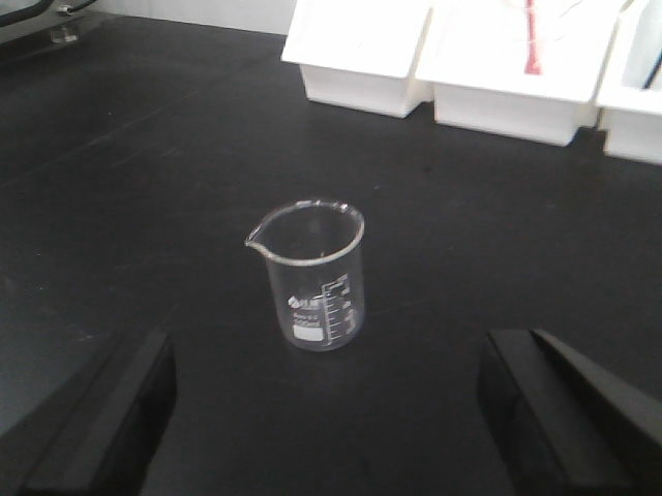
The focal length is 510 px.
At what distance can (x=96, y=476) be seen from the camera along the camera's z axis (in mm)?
69

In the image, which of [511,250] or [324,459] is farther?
[511,250]

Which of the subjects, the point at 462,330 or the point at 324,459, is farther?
the point at 462,330

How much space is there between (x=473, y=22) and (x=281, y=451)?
1.515 ft

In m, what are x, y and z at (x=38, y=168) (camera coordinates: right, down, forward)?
(-0.321, -0.069, 0.571)

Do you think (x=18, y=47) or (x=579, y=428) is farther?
(x=18, y=47)

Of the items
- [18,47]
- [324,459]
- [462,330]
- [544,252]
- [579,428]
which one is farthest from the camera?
[18,47]

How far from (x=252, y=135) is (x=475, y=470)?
17.83 inches

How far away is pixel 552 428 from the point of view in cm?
8.0

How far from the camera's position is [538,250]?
39.6 cm

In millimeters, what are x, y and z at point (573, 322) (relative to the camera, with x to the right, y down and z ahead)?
(157, 59, 331)

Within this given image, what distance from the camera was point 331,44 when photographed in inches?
22.95

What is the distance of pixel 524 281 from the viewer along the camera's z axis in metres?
0.367

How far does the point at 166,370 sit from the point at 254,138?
520mm

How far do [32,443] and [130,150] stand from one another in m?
0.572

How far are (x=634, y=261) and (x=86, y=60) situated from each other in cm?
88.9

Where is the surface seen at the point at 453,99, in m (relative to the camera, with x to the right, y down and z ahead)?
(0.127, -0.135, 0.527)

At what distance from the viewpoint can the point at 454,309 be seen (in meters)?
0.348

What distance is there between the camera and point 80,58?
90.6 cm

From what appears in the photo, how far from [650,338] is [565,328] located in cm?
4.8

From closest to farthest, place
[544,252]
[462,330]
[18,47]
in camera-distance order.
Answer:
[462,330] → [544,252] → [18,47]

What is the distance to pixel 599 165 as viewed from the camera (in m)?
0.481

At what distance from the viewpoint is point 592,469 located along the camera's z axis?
2.82 inches
